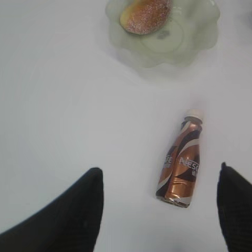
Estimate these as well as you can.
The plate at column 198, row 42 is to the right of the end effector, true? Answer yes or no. Yes
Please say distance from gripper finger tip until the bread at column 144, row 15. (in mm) 429 millimeters
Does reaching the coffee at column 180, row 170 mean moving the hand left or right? Right
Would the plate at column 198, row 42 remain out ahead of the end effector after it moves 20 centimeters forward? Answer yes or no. Yes
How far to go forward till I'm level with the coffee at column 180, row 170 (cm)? 24.4 centimeters
